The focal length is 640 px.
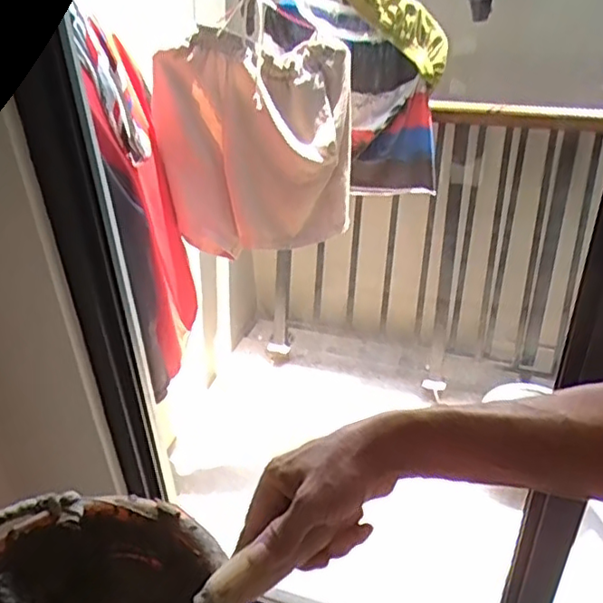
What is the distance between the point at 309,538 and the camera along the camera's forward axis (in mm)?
437

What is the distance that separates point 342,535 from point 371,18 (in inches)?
38.05

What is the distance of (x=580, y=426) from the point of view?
387mm

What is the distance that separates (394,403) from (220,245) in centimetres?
103.1

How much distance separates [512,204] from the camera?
52.36 inches

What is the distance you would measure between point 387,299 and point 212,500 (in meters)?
0.749

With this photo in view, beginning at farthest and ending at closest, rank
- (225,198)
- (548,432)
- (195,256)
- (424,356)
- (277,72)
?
1. (424,356)
2. (195,256)
3. (225,198)
4. (277,72)
5. (548,432)

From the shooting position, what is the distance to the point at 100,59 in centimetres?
102.7

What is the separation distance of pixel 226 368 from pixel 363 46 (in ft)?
3.864

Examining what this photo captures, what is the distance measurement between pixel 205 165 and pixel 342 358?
97.6cm

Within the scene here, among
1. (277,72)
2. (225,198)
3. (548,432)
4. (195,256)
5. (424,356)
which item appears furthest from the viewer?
(424,356)

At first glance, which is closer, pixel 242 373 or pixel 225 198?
pixel 225 198

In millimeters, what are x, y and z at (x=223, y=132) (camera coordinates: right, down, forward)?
(-150, -323, 1230)

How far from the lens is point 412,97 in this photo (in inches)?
49.13

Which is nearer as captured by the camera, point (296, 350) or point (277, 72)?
point (277, 72)

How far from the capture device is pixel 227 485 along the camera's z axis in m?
1.807

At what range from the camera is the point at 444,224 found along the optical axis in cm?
149.5

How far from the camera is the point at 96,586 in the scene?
54.9cm

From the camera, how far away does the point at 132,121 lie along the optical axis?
1.106 meters

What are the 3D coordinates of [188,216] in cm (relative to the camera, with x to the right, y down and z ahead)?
(-23.4, -17.6, 133.5)

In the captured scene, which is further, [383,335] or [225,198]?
[383,335]

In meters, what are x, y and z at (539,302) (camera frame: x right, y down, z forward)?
(0.593, 0.003, 1.604)

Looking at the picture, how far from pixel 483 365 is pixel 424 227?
1.880 feet
